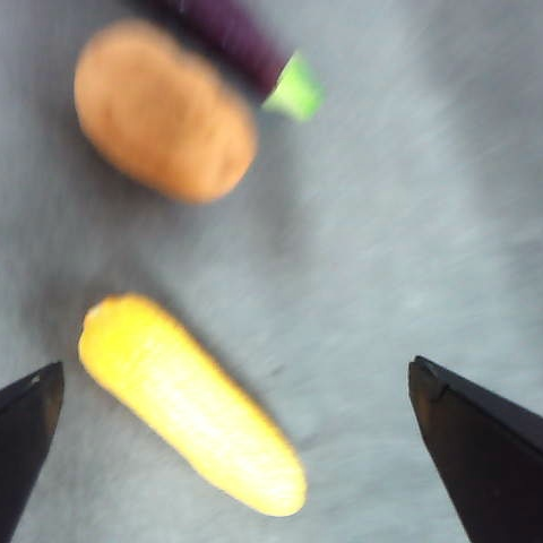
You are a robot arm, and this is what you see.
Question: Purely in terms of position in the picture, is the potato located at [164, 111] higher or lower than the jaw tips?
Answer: The potato located at [164, 111] is higher in the picture.

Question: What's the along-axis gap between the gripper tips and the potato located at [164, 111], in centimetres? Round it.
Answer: Roughly 14cm ahead of the tips.

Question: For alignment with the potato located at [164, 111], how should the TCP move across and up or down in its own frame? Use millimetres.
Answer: Shift 35mm to the left and 58mm up.

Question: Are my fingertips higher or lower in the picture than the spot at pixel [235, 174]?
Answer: In the picture, the fingertips appear lower than the spot at pixel [235, 174].

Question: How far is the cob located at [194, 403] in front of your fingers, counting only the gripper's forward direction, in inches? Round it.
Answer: Something like 3in.

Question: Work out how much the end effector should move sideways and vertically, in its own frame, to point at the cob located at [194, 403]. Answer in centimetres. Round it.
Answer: It's 2cm to the left and 7cm down.

